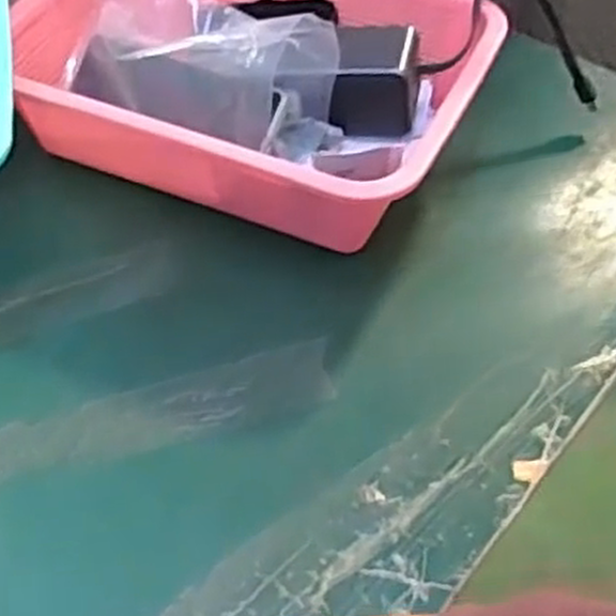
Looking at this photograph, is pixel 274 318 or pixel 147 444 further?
pixel 274 318

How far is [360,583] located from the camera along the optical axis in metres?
0.40

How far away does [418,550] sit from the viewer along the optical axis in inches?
16.41

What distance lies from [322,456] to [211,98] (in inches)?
9.02

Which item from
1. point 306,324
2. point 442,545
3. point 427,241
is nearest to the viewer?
point 442,545

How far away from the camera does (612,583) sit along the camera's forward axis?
123.8 centimetres

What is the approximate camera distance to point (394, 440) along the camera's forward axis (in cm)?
45.7

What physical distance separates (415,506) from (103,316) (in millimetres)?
217

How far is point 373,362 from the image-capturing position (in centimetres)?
49.0

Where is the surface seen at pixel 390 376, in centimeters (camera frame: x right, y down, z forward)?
(4.7, 3.9, 48.4)

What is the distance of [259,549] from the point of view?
1.362 ft

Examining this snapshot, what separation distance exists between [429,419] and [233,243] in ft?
0.57

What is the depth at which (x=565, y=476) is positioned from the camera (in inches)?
50.84

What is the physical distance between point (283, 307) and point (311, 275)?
3.1 cm

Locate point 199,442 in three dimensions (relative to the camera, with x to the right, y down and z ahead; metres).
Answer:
(-0.058, 0.072, 0.452)

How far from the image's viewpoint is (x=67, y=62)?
605 mm

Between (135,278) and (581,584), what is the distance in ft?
3.18

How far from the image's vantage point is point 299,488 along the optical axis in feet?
1.43

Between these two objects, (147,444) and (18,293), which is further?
(18,293)

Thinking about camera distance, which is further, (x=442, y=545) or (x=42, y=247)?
(x=42, y=247)

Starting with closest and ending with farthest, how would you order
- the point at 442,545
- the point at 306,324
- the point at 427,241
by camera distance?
1. the point at 442,545
2. the point at 306,324
3. the point at 427,241

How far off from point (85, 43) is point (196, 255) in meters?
0.18

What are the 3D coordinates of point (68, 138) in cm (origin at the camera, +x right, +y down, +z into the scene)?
(-15.8, -11.2, 56.5)
